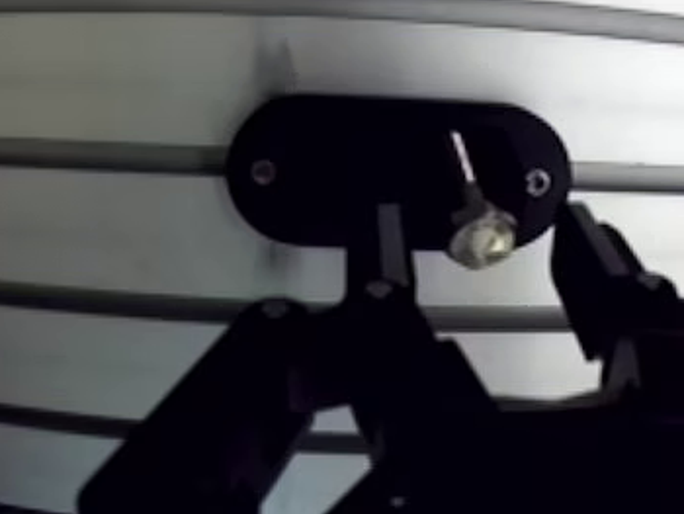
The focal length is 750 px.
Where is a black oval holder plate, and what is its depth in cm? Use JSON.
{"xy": [335, 155], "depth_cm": 21.6}
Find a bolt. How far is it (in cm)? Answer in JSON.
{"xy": [262, 169], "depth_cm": 21.7}
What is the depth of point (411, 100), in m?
0.221
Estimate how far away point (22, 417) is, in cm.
25.1
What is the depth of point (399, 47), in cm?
22.3
